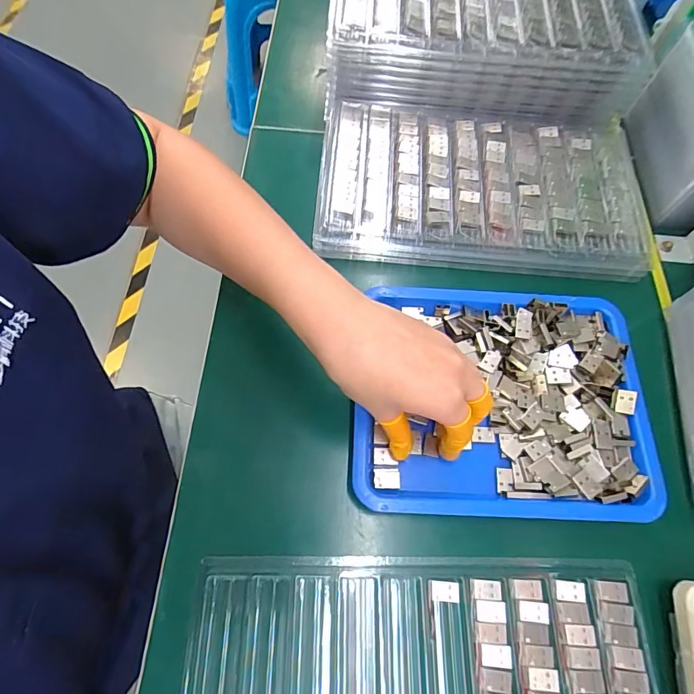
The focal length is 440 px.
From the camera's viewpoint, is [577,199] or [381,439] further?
[577,199]

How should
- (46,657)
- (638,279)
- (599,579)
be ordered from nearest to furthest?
(46,657)
(599,579)
(638,279)

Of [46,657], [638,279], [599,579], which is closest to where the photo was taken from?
[46,657]

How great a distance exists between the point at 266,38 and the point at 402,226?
1.53 meters

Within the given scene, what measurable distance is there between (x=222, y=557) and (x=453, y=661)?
163 mm

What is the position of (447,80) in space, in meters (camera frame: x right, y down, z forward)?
(0.095, -0.252, 0.420)

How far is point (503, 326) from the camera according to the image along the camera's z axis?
35.5 centimetres

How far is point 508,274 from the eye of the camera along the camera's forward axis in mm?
406

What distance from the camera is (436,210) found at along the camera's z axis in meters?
0.40

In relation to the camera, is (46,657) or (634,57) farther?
(634,57)

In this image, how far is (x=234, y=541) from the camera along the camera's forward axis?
1.004 ft

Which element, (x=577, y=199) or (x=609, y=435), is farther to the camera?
(x=577, y=199)

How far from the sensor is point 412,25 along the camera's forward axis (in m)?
0.41

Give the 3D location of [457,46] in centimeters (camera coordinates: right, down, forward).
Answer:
(9.8, -26.7, 39.5)

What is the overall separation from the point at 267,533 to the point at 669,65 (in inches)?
21.47

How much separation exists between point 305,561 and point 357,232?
260 millimetres

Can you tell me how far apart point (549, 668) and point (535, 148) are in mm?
427

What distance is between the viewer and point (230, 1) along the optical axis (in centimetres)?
123.1

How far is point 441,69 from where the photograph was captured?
41.1cm

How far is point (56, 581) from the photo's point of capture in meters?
0.23

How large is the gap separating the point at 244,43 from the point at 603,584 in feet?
4.89

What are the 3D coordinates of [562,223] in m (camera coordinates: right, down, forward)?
(0.192, -0.111, 0.396)

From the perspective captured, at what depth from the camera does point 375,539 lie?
31.1cm
